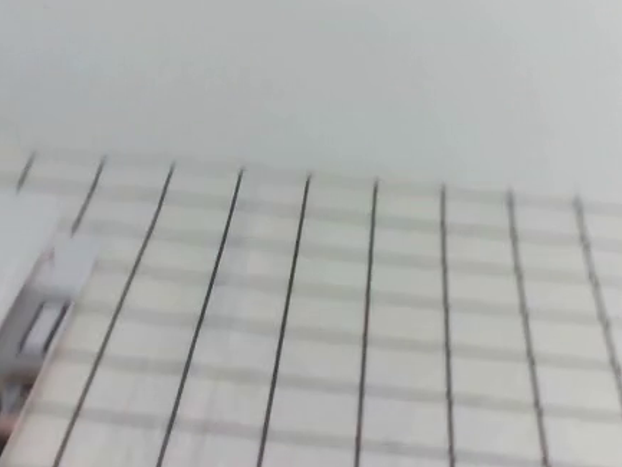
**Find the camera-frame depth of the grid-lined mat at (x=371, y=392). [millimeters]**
469 mm

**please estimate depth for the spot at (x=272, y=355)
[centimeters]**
48.6 cm

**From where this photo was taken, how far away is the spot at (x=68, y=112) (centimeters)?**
58.6 cm

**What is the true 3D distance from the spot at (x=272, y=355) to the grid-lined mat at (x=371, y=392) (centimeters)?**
6.0 cm

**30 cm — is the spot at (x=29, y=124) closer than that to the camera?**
no

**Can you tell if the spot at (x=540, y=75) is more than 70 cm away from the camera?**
no

